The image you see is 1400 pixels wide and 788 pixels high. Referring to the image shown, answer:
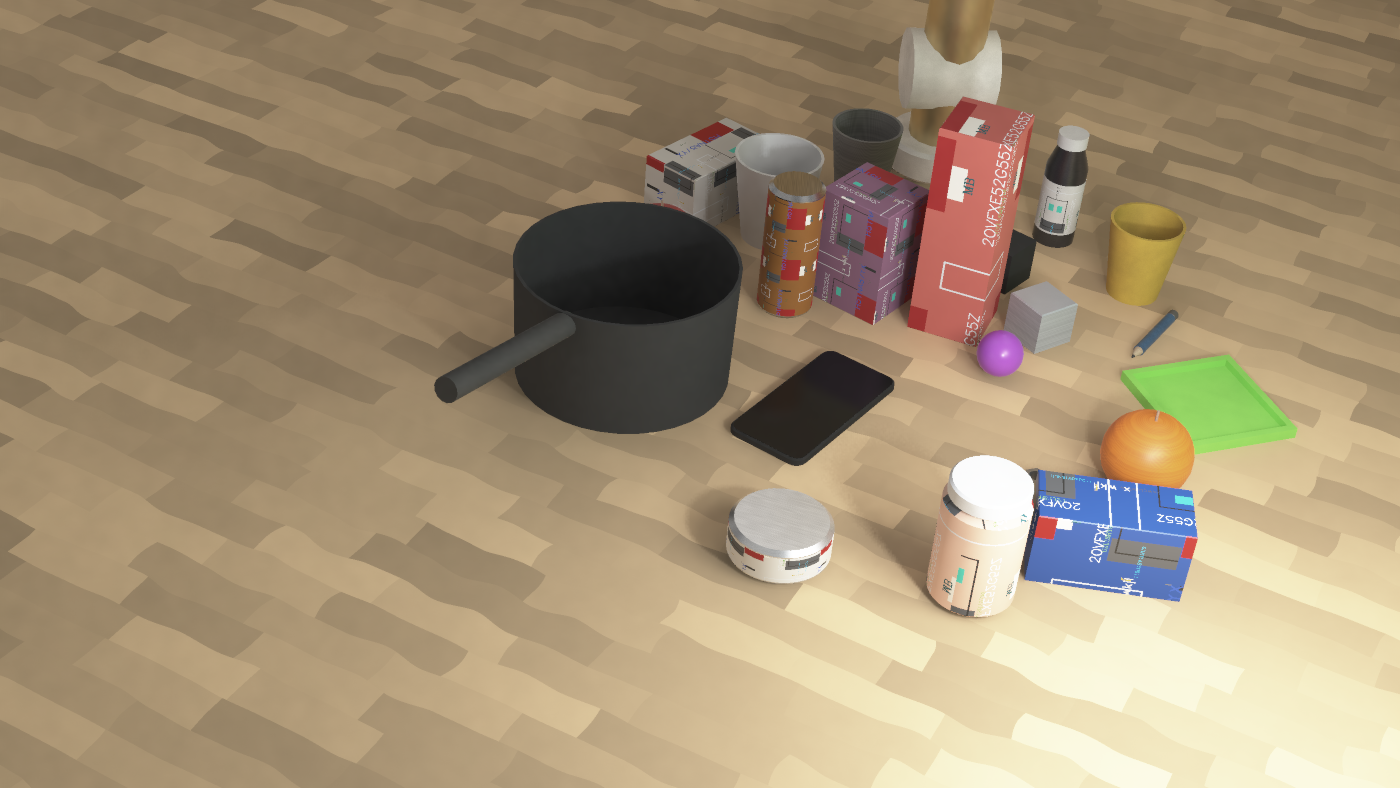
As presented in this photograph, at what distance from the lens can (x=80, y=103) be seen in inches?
81.71

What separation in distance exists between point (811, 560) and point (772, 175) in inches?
19.08

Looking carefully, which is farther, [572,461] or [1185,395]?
[1185,395]

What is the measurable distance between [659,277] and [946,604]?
0.459 metres

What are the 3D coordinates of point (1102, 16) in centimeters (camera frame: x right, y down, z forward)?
(50.4, -47.2, 243.3)

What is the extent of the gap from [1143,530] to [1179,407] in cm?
27.9

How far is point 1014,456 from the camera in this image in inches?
66.67

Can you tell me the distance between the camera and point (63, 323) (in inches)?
68.99

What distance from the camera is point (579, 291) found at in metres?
1.808

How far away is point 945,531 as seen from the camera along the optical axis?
1.489 metres

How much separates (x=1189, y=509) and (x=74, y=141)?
46.85 inches

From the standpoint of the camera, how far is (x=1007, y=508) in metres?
1.455

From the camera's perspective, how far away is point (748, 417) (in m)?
1.698

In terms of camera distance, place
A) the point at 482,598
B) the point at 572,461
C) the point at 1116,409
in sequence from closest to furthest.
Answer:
the point at 482,598
the point at 572,461
the point at 1116,409

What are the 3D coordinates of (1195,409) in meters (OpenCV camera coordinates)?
(0.449, 0.014, 1.764)

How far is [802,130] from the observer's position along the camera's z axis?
2.140 m

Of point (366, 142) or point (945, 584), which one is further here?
point (366, 142)
